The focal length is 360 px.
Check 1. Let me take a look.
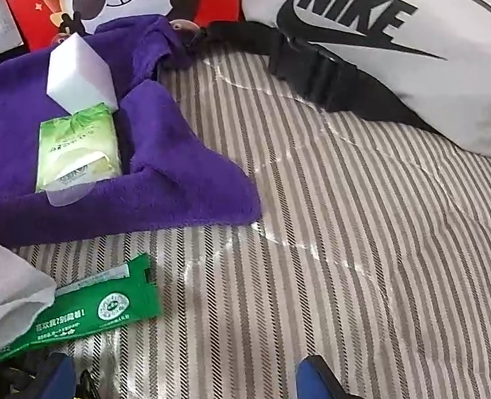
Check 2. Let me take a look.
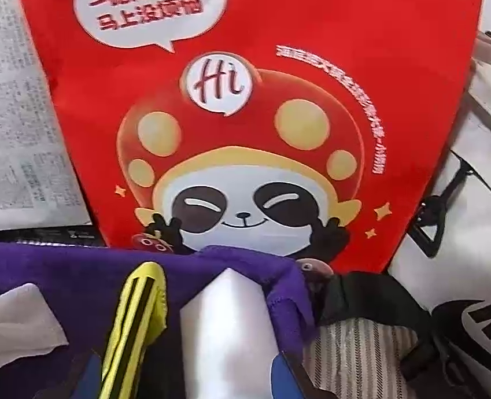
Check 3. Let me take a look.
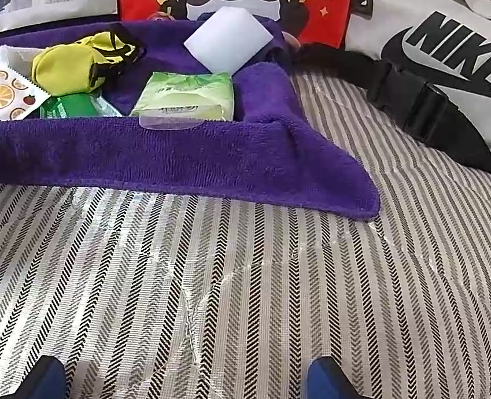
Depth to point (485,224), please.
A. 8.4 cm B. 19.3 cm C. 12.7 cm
B
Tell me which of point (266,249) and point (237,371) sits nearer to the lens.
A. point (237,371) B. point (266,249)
A
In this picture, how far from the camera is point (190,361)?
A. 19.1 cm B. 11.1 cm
B
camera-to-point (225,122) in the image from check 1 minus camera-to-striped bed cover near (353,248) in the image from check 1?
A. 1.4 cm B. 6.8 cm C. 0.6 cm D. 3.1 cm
B
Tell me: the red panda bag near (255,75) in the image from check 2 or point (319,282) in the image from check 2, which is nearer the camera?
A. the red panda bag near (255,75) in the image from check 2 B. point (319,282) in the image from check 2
A
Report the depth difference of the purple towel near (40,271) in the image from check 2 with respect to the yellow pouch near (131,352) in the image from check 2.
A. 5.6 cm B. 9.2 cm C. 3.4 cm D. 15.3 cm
B
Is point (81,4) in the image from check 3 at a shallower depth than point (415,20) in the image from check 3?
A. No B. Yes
A
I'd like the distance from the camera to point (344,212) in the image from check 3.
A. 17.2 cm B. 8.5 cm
A
